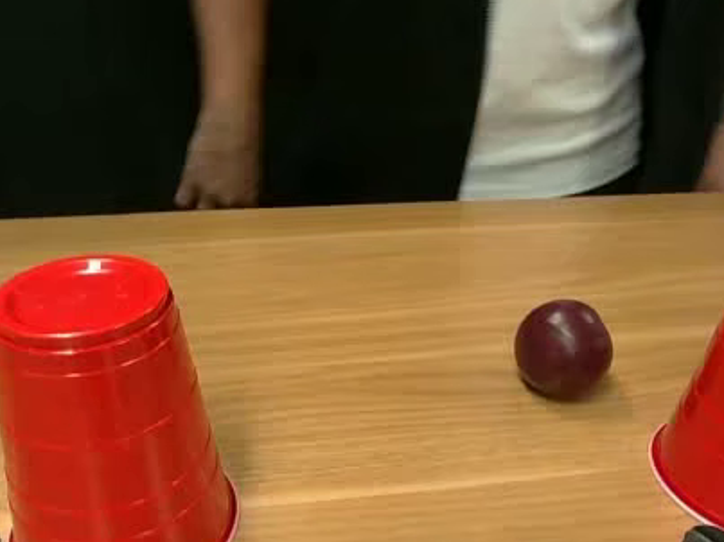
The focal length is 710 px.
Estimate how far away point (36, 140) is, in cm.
65.2
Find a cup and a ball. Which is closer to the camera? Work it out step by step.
Cup: pixel (121, 494), depth ≈ 25.3 cm
Ball: pixel (565, 347), depth ≈ 36.3 cm
Compare the depths: 25.3 < 36.3
Closer: cup
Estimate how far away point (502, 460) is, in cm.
34.1
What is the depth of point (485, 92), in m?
0.62
